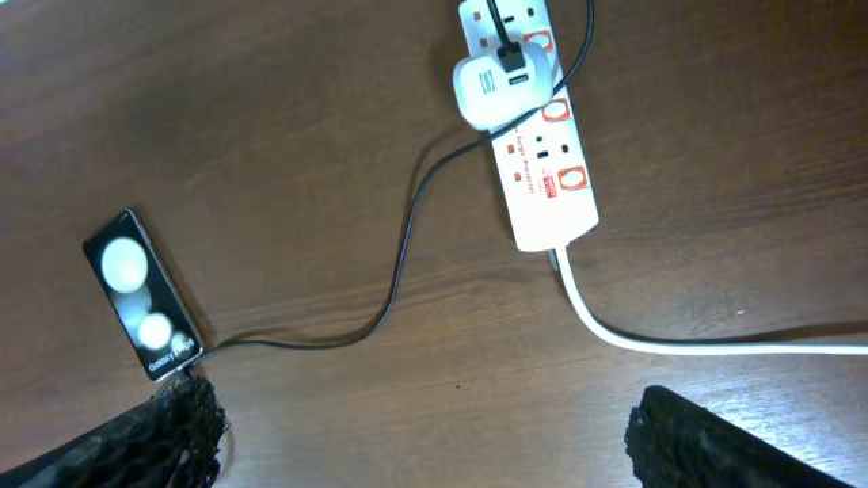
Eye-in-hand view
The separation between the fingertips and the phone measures forty-five centimetres.
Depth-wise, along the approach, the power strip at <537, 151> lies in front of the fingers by twenty-seven centimetres.
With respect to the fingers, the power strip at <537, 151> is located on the right.
